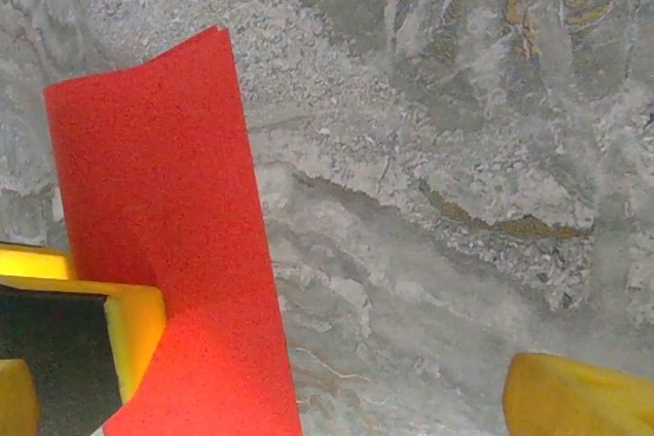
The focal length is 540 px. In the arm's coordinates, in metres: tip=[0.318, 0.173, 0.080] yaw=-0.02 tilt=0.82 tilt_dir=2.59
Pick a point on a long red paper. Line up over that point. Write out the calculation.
Long red paper: at (162, 212)
Spot straight below the gripper: (436, 300)
Error right in the picture ≈ -0.111 m
Error up in the picture ≈ 0.016 m
Picture right, in the arm's axes = (cos(yaw), sin(yaw)) = (cos(-0.02), sin(-0.02)) = (1.000, -0.020)
Picture up, in the arm's axes = (-sin(yaw), cos(yaw)) = (0.020, 1.000)
Move = error right * picture right + error up * picture up = -0.111 * (1.000, -0.020) + 0.016 * (0.020, 1.000) = (-0.111, 0.018) m
Target = tip + move = (0.318, 0.173) + (-0.111, 0.018) = (0.207, 0.191) m
Distance to move = sqrt((-0.111)^2 + 0.018^2) = 0.112 m
Lined up to begin with (within 0.02 m)? 0.112 >= 0.02, so no
